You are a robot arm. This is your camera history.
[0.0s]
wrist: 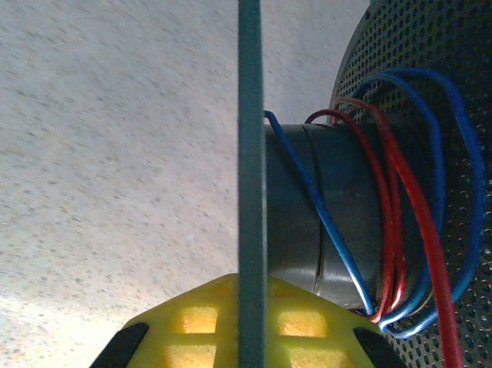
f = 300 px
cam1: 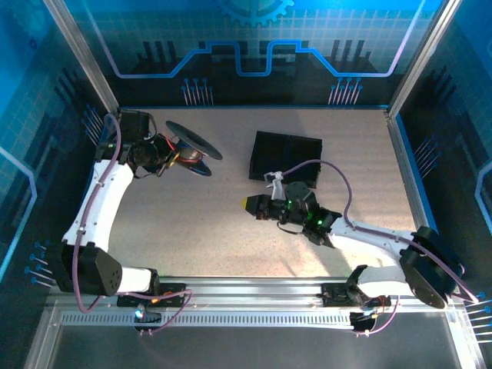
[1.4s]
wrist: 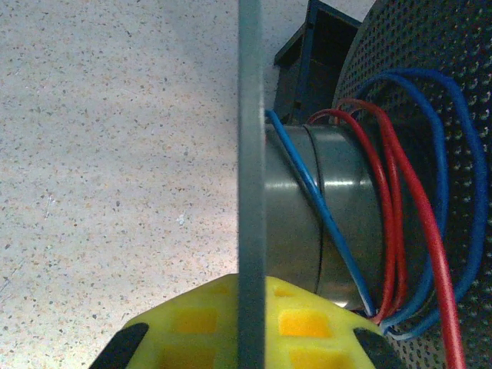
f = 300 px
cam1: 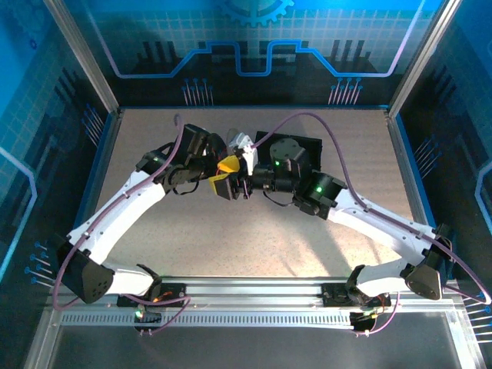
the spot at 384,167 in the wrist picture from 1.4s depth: 12.5 cm
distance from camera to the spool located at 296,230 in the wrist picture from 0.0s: 11.5 cm
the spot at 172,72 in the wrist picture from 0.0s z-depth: 28.9 cm
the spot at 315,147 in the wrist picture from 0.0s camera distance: 12.5 cm
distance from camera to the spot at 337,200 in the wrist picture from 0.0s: 11.9 cm
